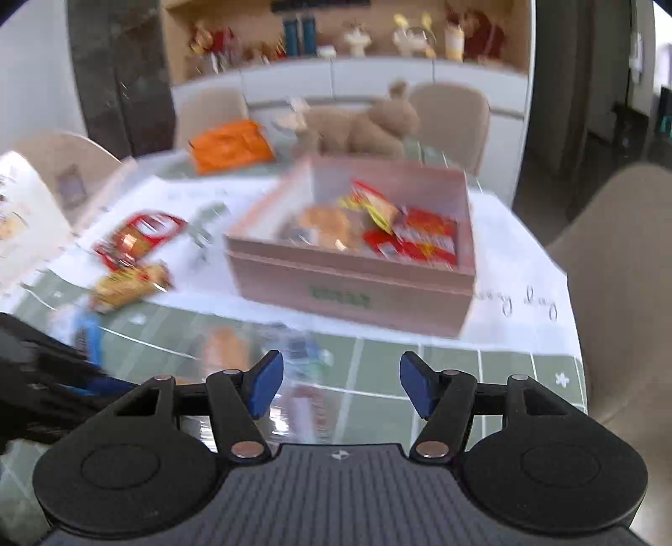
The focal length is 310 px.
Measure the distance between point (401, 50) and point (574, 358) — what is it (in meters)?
1.422

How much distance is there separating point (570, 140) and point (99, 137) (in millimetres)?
3763

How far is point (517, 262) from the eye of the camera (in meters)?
0.309

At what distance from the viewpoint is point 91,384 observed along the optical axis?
149mm

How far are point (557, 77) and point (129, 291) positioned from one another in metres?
3.389

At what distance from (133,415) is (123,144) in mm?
2058

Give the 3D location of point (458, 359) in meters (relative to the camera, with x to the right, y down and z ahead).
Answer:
(0.093, 0.059, 0.225)

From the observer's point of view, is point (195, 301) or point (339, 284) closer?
point (339, 284)

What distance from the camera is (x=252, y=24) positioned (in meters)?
1.161

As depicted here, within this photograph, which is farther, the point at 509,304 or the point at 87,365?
the point at 509,304

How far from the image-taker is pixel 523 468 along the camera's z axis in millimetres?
43

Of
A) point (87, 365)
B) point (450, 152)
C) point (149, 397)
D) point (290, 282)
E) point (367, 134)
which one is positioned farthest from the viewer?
point (450, 152)

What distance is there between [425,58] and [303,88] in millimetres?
539

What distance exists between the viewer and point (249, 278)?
264 millimetres

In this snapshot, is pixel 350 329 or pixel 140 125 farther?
pixel 140 125

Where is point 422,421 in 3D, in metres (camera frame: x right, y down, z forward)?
(0.056, 0.093, 0.189)

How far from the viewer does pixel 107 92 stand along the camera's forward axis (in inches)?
47.96

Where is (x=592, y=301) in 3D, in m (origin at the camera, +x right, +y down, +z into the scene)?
(0.545, 0.040, 0.509)

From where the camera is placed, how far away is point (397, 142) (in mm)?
487

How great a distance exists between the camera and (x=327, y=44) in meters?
1.190

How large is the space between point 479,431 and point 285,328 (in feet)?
0.563

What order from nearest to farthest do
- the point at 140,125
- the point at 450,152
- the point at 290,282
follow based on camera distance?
the point at 290,282 < the point at 450,152 < the point at 140,125

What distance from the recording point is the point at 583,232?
56.1cm
